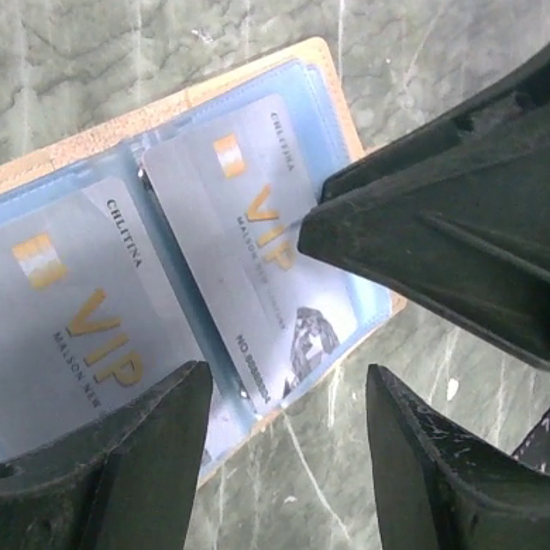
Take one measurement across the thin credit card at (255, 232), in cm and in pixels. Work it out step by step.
Real size ≈ 8.7 cm
Edges: (208, 120), (314, 370)
Size in pixels = √((314 − 208)² + (370 − 120)²) = 272 px
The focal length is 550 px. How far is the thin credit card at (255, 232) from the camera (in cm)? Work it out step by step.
Distance from the camera = focal length × real size / size in pixels = 550 × 8.7 / 272 = 17.6 cm
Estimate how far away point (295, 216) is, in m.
0.177
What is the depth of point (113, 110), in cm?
14.1
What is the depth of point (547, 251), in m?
0.137
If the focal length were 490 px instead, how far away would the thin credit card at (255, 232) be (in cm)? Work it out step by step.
Distance from the camera = focal length × real size / size in pixels = 490 × 8.7 / 272 = 15.7 cm
